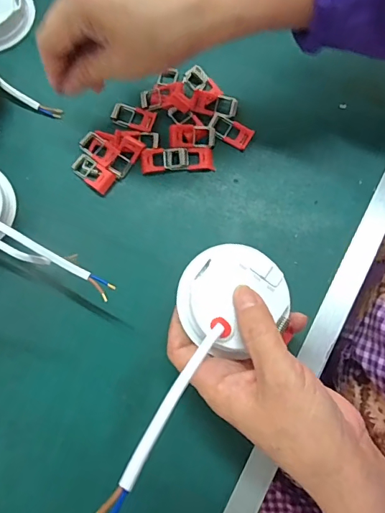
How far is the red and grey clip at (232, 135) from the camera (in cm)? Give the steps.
Edge pixels: (210, 119), (250, 143)
Physical size ≈ 3.8 cm
Apparent size = √((250 − 210)² + (143 − 119)²) = 47 px
Focal length ≈ 440 px
Distance from the camera = focal length × physical size ÷ apparent size = 440 × 3.8 ÷ 47 = 35.6 cm
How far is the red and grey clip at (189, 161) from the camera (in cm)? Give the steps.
Edge pixels: (165, 160), (213, 158)
Physical size ≈ 3.9 cm
Apparent size = √((213 − 165)² + (160 − 158)²) = 48 px
Distance from the camera = focal length × physical size ÷ apparent size = 440 × 3.9 ÷ 48 = 35.8 cm
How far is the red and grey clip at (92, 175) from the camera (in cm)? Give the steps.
Edge pixels: (75, 160), (112, 188)
Physical size ≈ 3.7 cm
Apparent size = √((112 − 75)² + (188 − 160)²) = 46 px
Distance from the camera = focal length × physical size ÷ apparent size = 440 × 3.7 ÷ 46 = 35.4 cm
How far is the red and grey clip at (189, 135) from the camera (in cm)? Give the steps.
Edge pixels: (168, 134), (214, 138)
Physical size ≈ 3.8 cm
Apparent size = √((214 − 168)² + (138 − 134)²) = 46 px
Distance from the camera = focal length × physical size ÷ apparent size = 440 × 3.8 ÷ 46 = 36.3 cm
